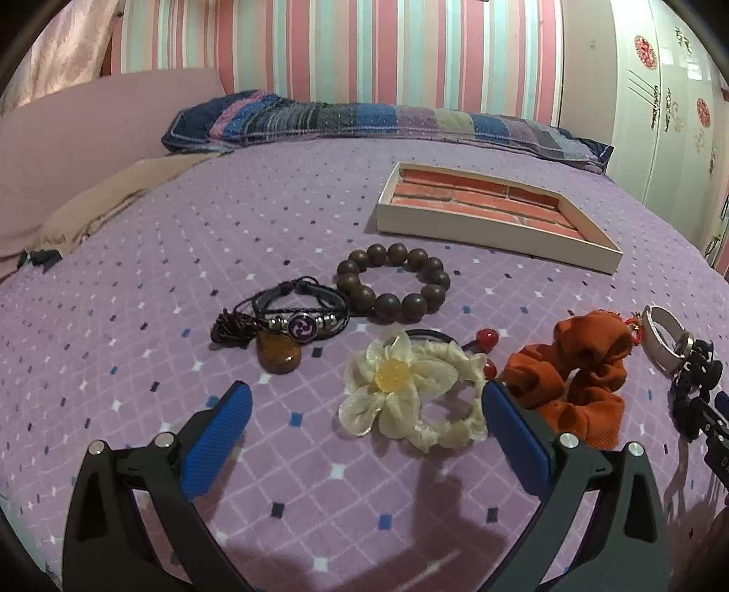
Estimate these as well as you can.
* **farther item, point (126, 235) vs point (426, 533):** Point (126, 235).
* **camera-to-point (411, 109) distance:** 96.7 centimeters.
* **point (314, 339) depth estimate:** 18.5 centimeters.
